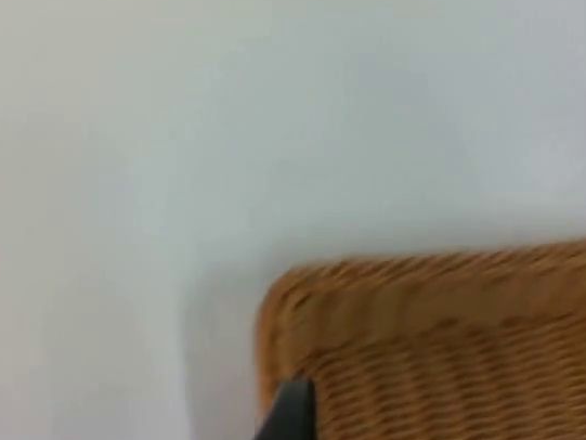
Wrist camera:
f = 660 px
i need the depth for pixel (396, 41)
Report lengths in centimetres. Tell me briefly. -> Approximately 45.8 cm.
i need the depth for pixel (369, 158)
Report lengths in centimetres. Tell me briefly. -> Approximately 42.1 cm.
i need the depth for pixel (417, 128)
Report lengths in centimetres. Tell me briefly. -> Approximately 43.9 cm.
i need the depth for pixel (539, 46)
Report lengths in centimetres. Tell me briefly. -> Approximately 49.6 cm.
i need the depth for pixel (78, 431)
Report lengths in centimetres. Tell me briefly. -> Approximately 32.1 cm.
